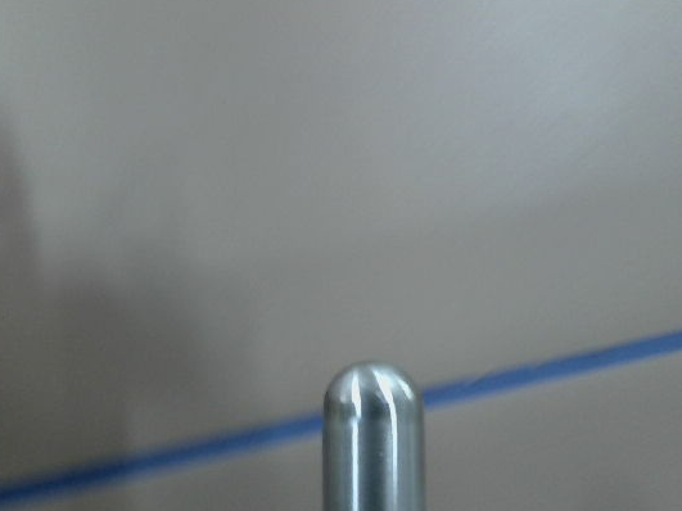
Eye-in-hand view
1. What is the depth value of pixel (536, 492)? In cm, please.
Maybe 27.3 cm.
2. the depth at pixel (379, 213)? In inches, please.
I'd estimate 12.2 in.
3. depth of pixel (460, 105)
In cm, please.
I'd say 33.0 cm.
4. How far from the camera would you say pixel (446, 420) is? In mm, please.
281 mm or so.
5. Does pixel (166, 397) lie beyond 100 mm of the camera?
yes
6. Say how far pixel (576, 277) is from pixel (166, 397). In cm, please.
Around 21.1 cm, point to point.
